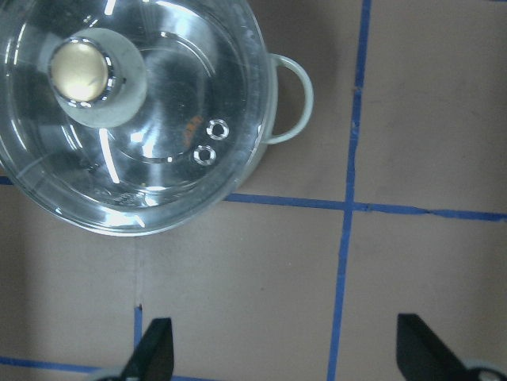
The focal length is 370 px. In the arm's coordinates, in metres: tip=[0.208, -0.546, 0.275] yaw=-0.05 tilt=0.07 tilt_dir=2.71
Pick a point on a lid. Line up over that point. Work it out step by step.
Lid: at (135, 102)
Going straight down, the gripper lands at: (282, 224)
Error right in the image ≈ -0.104 m
Error up in the image ≈ 0.115 m
Image right, in the arm's axes = (cos(yaw), sin(yaw)) = (cos(-0.05), sin(-0.05)) = (0.999, -0.050)
Image up, in the arm's axes = (-sin(yaw), cos(yaw)) = (0.050, 0.999)
Move = error right · image right + error up · image up = -0.104 · (0.999, -0.050) + 0.115 · (0.050, 0.999) = (-0.098, 0.120) m
Goal = tip + move = (0.208, -0.546) + (-0.098, 0.120) = (0.110, -0.426) m
Length of the move = √((-0.098)² + 0.120²) = 0.155 m
Lined up before moving (within 0.02 m)? 0.155 ≥ 0.02, so no
